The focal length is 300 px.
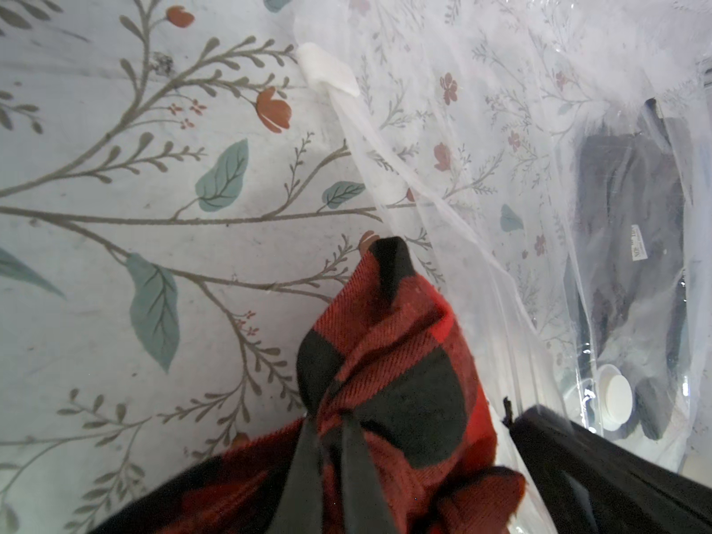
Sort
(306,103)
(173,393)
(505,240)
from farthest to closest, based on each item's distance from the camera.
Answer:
(505,240) → (306,103) → (173,393)

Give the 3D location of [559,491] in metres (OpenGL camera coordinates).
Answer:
(0.074, -0.076, -0.114)

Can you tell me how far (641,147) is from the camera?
0.305 meters

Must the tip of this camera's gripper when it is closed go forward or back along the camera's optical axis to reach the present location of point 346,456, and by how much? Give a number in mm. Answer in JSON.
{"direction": "back", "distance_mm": 23}

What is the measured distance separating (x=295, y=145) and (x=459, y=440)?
0.118 meters

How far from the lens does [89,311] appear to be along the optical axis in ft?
0.287

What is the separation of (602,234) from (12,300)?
362 millimetres

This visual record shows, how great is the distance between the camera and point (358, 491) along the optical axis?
6.4 cm

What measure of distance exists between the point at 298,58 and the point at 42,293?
11.9 cm

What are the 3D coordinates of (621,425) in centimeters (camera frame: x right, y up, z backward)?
(25.1, -14.1, -30.1)

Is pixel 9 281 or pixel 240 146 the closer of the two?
pixel 9 281

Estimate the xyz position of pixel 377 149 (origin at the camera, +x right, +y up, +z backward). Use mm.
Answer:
(9, 53, -145)

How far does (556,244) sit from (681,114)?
0.299 meters

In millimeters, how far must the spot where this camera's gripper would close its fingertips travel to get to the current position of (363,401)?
19

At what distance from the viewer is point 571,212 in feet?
0.791

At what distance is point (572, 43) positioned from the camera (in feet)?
0.782

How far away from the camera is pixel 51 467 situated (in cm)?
8.4

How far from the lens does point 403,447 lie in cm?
8.9

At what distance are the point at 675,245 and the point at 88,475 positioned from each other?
53.1 centimetres

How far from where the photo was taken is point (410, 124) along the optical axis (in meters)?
0.155

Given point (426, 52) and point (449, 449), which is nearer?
point (449, 449)

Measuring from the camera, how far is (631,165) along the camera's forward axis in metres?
0.295

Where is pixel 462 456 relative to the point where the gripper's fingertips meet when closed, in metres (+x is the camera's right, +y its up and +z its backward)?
(0.040, -0.008, -0.004)

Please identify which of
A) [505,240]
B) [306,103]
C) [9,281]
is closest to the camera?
[9,281]

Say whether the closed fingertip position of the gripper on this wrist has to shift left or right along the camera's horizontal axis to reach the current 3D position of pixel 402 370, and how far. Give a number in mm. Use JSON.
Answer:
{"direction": "right", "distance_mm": 19}

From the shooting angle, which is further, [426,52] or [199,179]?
[426,52]

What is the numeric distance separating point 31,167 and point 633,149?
0.420 metres
